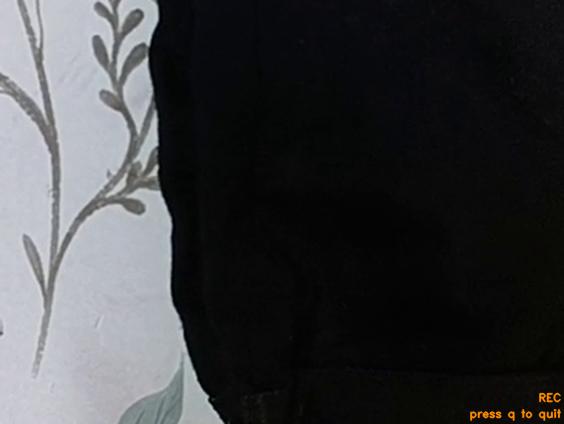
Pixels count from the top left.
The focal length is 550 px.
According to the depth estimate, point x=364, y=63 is 10.3 centimetres from the camera.
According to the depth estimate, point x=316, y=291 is 10.1 centimetres from the camera.
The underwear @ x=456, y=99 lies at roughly 10.4 centimetres from the camera.
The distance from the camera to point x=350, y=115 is 10.2 centimetres.
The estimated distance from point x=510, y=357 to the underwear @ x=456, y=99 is 5.4 centimetres.
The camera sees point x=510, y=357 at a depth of 10.5 centimetres.
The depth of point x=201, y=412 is 10.1 centimetres.
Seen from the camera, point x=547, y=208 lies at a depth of 10.5 centimetres.
